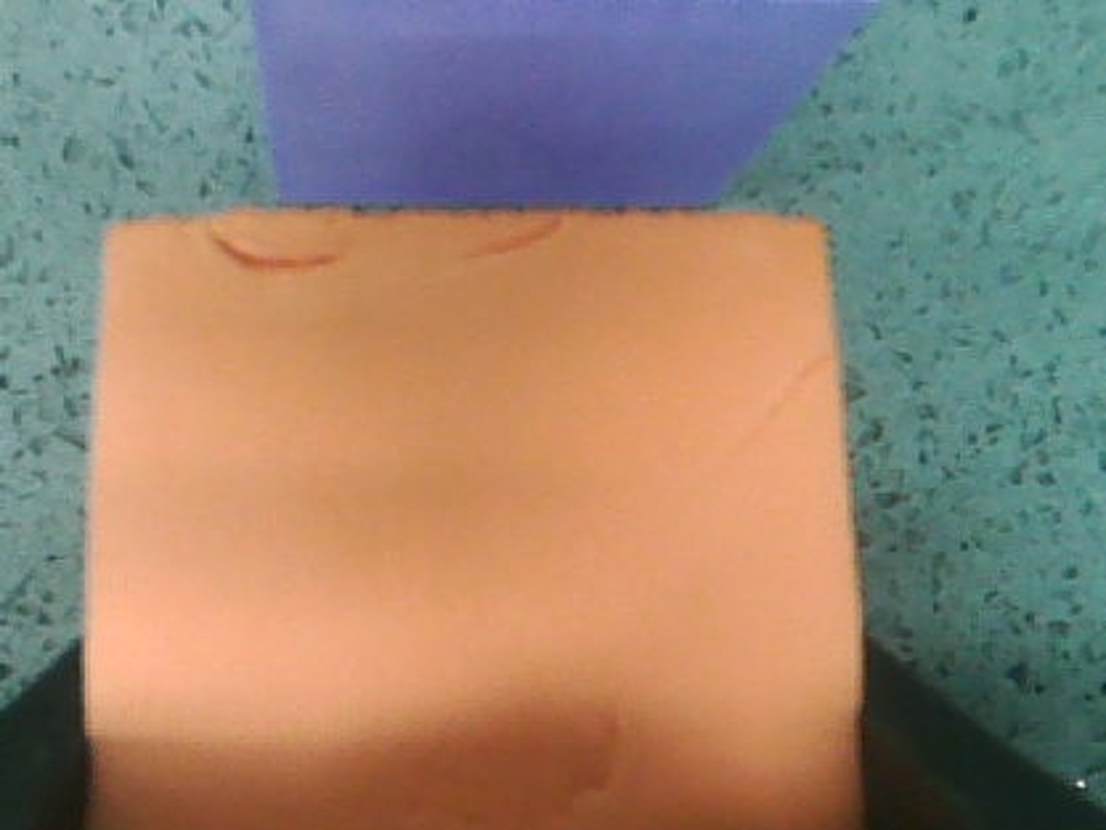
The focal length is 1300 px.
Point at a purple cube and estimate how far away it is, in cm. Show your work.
Location: (510, 17)
Edge pixels: (255, 18), (863, 18)
Size in pixels = 863 - 255 = 608 px
Real size ≈ 5.6 cm
Distance = focal length * real size / size in pixels = 1300 * 5.6 / 608 = 12.0 cm
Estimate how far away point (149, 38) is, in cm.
17.6
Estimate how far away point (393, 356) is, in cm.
9.6
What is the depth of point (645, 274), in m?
0.10
